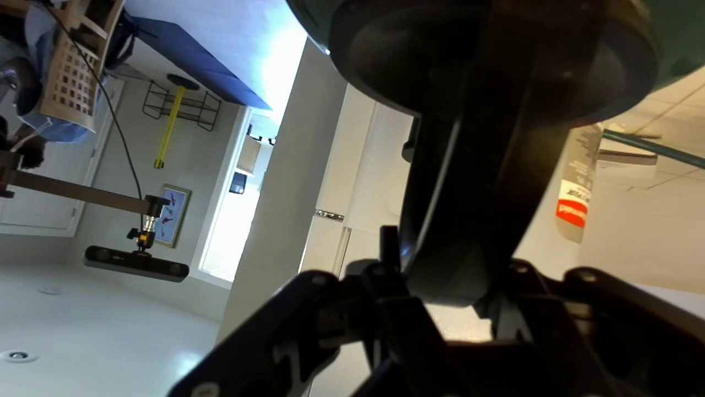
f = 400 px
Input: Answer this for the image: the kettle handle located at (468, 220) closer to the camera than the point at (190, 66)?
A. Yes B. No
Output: A.
